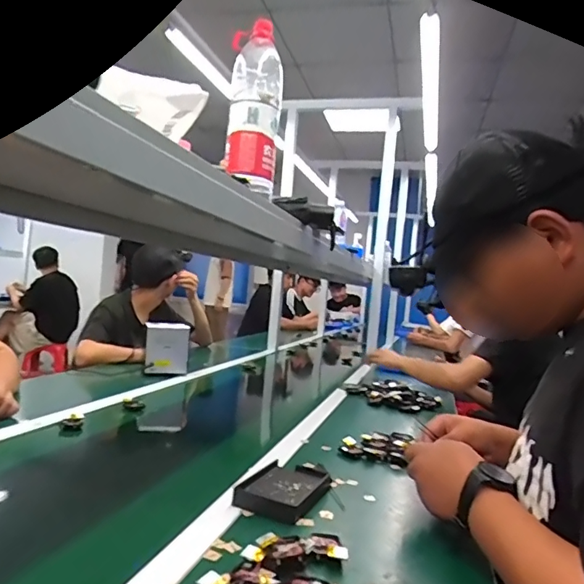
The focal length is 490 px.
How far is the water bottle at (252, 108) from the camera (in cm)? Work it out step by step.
Endpoints: (266, 18), (251, 188)
Physical size ≈ 30.2 cm
Size in the image = √((266 − 251)² + (188 − 18)²) = 171 px
Depth = focal length × physical size ÷ size in the image = 490 × 30.2 ÷ 171 = 86.5 cm
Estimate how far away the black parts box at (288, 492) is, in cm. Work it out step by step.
Endpoints: (235, 486), (321, 497)
Physical size ≈ 12.2 cm
Size in the image = √((321 − 235)² + (497 − 486)²) = 87 px
Depth = focal length × physical size ÷ size in the image = 490 × 12.2 ÷ 87 = 68.7 cm
